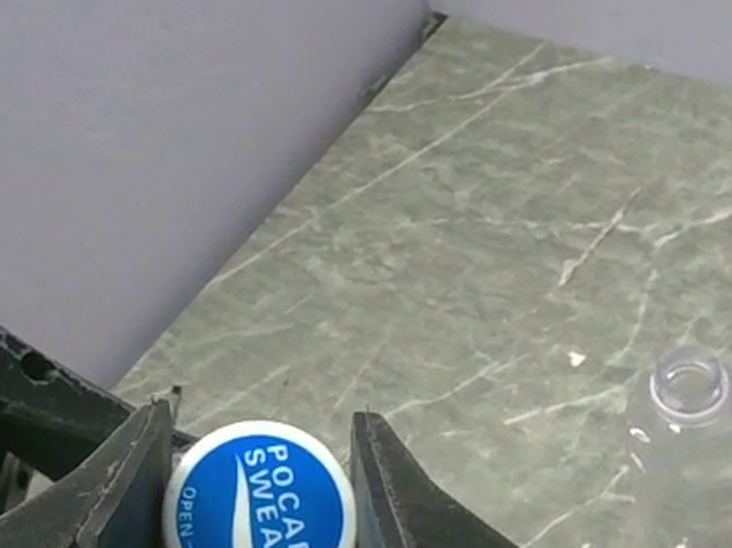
> What distance is the point at column 611, row 56 from the camera at (cm)? No need to be exact.
79
> The point at column 18, row 399 — depth (cm)? No need to be exact.
20
> Give the depth of the point at column 198, row 156 relative to the camera. Report lengths in cm. No need to be exact.
76
> Which one is less deep in the scene, the point at column 70, row 291 or the point at column 555, row 455?
point at column 555, row 455
> For the point at column 294, row 487 and the point at column 108, row 188, which is farther from the camera?
point at column 108, row 188
> How far is it from the point at column 70, row 291 over to the point at column 294, row 487 (cm)? No need to be exact.
63
> How far is the point at column 611, row 56 from the point at column 198, row 156 (cm)? No need to be exact.
37
